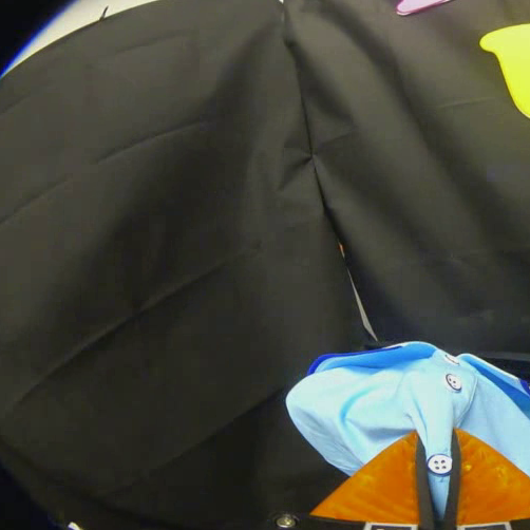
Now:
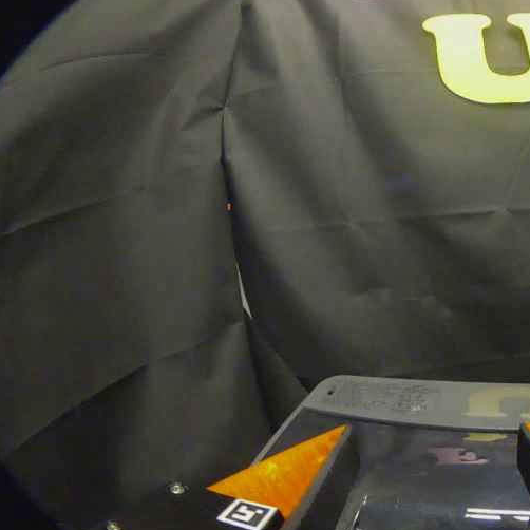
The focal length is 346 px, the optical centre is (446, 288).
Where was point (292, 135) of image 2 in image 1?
[385, 180]
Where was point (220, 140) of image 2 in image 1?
[318, 191]
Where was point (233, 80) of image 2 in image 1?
[312, 127]
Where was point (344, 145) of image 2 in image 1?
[435, 185]
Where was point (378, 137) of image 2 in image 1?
[466, 175]
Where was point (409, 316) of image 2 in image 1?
[512, 332]
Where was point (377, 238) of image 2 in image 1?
[479, 268]
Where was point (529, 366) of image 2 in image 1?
out of view
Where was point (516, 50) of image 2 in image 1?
out of view
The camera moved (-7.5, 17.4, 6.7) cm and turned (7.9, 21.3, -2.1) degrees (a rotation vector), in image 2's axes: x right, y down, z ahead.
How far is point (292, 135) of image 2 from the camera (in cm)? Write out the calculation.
Same point in image 1: (385, 180)
Lens distortion: too large to triangulate
Estimated depth ≈ 60.0 cm
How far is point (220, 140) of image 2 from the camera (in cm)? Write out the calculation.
Same point in image 1: (318, 191)
Lens distortion: too large to triangulate
Estimated depth ≈ 54.4 cm
